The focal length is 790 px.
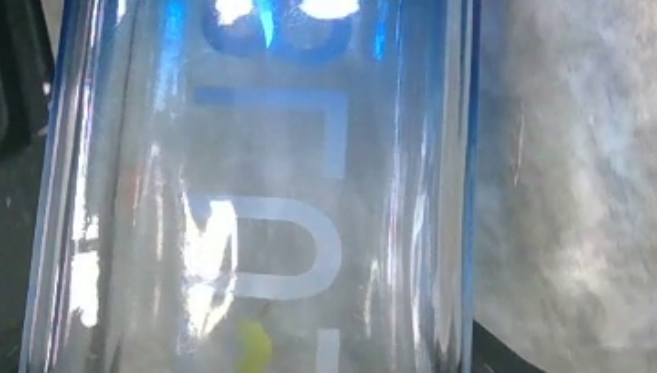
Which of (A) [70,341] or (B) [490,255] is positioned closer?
(A) [70,341]

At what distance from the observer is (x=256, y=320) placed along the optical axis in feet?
0.335

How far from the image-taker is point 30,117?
25.0 cm

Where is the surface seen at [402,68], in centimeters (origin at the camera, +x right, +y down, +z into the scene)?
(1.0, -1.6, 11.0)

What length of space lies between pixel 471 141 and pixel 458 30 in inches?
0.62

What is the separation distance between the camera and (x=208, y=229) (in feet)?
0.344

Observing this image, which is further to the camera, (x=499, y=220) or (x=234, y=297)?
(x=499, y=220)

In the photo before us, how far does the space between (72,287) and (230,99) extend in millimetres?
33

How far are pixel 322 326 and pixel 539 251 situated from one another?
0.106 metres

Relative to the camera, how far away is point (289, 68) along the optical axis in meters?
0.110

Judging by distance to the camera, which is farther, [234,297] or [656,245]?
[656,245]

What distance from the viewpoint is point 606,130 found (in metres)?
0.192

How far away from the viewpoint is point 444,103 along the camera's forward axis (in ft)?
0.359

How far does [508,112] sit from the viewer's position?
201mm

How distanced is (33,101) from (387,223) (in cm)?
18.1

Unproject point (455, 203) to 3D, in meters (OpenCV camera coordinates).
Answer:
(0.017, 0.002, 0.107)

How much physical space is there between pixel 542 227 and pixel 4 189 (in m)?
0.168

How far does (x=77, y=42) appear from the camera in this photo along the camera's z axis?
0.111 m

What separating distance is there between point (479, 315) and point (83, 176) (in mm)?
120

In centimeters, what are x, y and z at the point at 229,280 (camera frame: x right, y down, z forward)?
(-1.3, 1.2, 10.3)

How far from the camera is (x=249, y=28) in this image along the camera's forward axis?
111 mm
